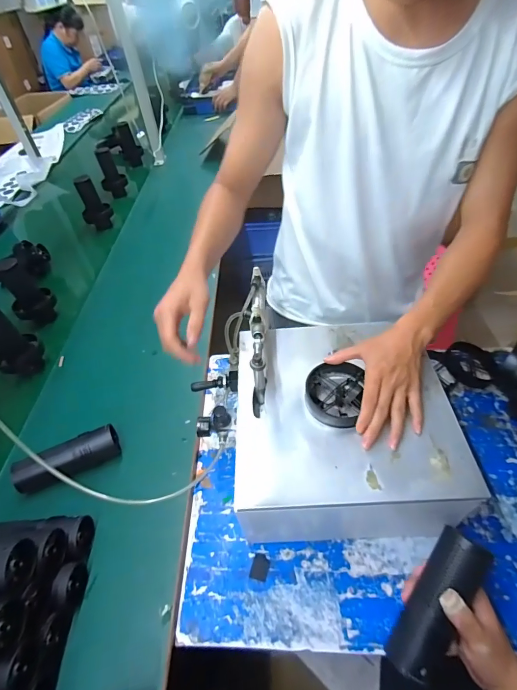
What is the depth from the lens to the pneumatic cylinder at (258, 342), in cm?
55.9
